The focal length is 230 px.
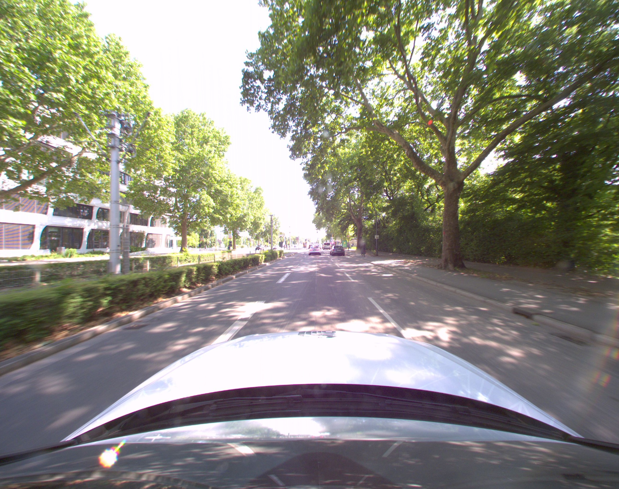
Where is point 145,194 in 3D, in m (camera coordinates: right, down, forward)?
(-23.93, -6.78, 32.87)

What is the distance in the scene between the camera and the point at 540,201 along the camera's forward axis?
11232mm

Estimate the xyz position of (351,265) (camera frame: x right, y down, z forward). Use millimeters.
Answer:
(2827, 1645, 17222)

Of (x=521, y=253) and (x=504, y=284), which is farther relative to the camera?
(x=521, y=253)

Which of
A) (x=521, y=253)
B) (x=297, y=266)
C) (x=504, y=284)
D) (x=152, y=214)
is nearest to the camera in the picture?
(x=504, y=284)

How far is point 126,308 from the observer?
5.62 meters

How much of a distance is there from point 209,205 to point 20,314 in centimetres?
3538

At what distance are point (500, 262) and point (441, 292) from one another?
1049cm

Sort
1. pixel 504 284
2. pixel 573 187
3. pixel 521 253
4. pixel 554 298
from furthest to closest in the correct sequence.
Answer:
pixel 521 253 → pixel 573 187 → pixel 504 284 → pixel 554 298

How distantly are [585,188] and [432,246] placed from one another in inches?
539

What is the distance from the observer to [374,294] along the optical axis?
7.24 meters

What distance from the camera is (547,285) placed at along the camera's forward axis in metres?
7.36

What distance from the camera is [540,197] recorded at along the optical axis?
1136cm

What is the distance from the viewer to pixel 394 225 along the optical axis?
28.2 meters

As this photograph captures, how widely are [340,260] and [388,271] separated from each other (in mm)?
9851

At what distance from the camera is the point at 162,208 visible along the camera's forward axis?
38204 mm

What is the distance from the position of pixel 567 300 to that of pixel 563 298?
0.17m

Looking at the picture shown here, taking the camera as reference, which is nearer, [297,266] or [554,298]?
[554,298]

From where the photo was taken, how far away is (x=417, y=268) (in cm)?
1323

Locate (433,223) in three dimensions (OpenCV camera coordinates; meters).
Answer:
(11.91, -1.91, 23.15)

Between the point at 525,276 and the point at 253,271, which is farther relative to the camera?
the point at 253,271

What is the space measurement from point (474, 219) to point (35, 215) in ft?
154

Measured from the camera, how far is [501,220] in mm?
13290
